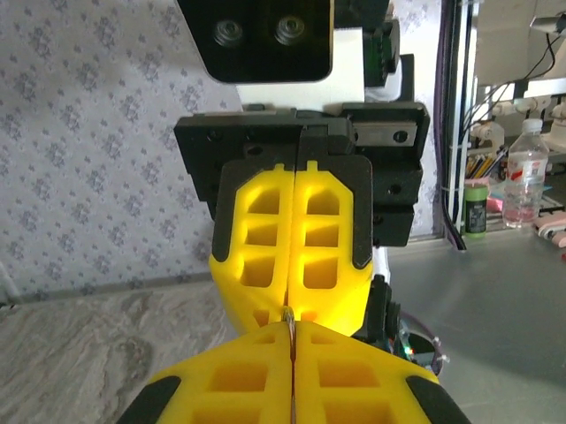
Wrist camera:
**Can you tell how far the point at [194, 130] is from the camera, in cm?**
13.4

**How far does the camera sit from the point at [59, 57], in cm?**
61.0

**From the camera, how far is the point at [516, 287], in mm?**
584

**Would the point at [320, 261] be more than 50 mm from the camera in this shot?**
Yes

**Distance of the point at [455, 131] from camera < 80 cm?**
Yes

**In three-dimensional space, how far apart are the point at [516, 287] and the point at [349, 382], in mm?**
642

